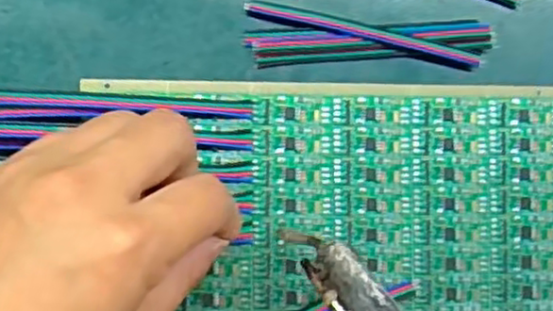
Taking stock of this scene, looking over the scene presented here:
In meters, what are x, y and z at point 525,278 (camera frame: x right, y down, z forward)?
(0.102, 0.050, 0.281)

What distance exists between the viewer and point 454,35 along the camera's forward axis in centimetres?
28.1

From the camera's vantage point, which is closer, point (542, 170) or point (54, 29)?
point (54, 29)

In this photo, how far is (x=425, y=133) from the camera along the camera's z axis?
27.8 cm

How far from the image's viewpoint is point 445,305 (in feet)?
0.904

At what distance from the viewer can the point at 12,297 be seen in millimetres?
176

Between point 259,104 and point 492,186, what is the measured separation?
10.1 centimetres

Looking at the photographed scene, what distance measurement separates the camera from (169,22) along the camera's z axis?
0.864ft

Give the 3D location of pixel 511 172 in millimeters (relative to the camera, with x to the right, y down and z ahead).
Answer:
(96, 7, 283)

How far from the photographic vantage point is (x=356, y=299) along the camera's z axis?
0.708 feet

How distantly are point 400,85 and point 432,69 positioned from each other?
1.6 cm

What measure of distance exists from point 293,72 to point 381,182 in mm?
56

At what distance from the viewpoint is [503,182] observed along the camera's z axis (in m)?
0.282

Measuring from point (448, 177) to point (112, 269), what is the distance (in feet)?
0.502

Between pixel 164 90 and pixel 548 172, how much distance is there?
160mm

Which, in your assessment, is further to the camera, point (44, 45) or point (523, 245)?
point (523, 245)

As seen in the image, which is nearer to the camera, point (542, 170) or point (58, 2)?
point (58, 2)

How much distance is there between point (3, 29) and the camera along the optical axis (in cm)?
25.3

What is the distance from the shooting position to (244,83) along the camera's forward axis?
0.877 ft

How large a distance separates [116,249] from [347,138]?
0.400 ft

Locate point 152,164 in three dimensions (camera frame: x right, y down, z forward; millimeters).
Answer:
(-38, 3, 208)
